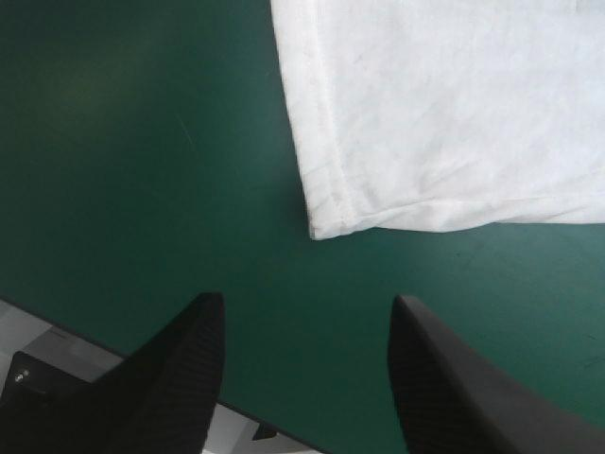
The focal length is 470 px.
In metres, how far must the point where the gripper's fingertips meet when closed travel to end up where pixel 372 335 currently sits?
0.101

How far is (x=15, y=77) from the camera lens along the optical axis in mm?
211

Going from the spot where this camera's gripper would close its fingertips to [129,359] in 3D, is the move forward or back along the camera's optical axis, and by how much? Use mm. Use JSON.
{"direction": "back", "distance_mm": 36}

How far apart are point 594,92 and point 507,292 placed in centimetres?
8.8

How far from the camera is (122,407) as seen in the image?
0.070m

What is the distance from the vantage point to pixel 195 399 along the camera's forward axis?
96mm

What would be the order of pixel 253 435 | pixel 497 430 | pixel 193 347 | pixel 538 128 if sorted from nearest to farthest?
pixel 497 430 < pixel 193 347 < pixel 538 128 < pixel 253 435

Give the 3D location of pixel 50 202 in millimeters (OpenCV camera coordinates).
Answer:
(-117, -1, 220)

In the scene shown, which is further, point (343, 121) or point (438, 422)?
point (343, 121)

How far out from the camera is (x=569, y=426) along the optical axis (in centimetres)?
6.7

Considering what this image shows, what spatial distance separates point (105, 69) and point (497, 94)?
0.166m

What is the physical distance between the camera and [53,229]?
0.222 meters

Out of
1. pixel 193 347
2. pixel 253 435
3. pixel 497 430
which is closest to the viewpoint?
pixel 497 430

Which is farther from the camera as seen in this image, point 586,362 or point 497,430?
point 586,362

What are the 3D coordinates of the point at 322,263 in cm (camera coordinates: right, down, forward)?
(1.0, 2.6, 21.1)

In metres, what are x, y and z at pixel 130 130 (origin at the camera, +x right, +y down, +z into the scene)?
(-0.076, -0.034, 0.210)

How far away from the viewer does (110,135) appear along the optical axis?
0.693ft

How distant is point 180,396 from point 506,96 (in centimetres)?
16.4

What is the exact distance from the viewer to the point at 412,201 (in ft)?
0.653

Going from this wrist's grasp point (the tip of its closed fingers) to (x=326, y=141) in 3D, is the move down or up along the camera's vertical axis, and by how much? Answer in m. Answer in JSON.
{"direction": "up", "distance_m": 0.059}

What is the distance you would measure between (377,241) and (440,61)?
79 mm

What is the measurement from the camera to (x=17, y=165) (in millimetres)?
219

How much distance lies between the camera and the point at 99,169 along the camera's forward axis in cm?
21.5

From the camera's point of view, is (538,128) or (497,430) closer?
(497,430)

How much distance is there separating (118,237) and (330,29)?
0.133 m

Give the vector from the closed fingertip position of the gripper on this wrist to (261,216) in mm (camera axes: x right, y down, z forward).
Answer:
(-20, -27, 89)

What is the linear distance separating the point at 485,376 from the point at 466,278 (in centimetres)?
13.0
